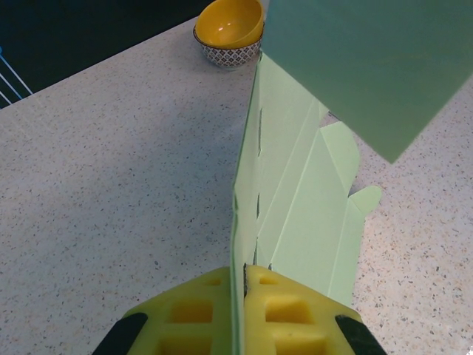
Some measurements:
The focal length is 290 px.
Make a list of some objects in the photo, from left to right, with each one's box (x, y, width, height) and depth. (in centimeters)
- black white patterned bowl: [194, 27, 68, 43], 45.3 cm
- yellow bowl: [196, 0, 68, 49], 48.5 cm

